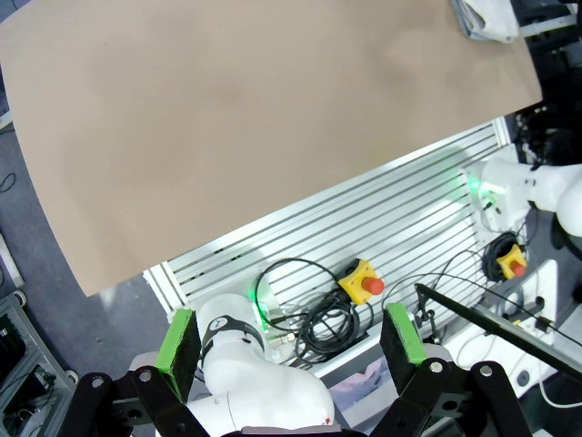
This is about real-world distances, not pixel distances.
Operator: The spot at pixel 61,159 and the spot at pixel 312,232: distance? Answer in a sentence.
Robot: It's about 540mm.
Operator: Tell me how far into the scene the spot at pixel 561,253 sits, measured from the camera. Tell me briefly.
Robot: Around 1064mm.
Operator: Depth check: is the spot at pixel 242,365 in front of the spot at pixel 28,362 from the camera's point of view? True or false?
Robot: true
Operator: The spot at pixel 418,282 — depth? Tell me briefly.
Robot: 834mm from the camera.
